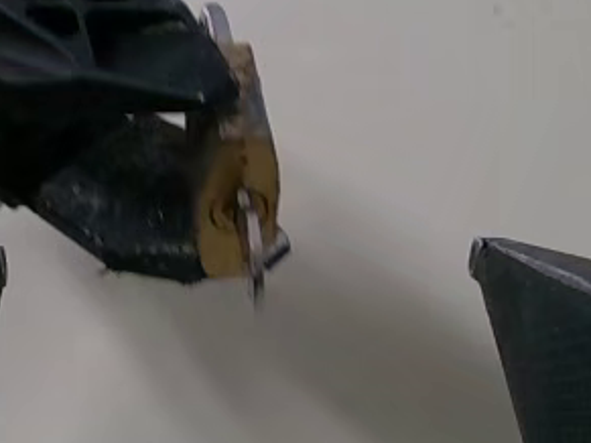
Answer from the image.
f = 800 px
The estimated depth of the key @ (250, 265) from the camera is 5.6 in.
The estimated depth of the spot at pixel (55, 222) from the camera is 6.9 in.
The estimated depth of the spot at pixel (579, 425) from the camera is 3.3 in.
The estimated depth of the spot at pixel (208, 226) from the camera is 5.4 in.
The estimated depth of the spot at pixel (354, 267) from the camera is 9.8 in.
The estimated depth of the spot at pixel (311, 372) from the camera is 9.1 in.
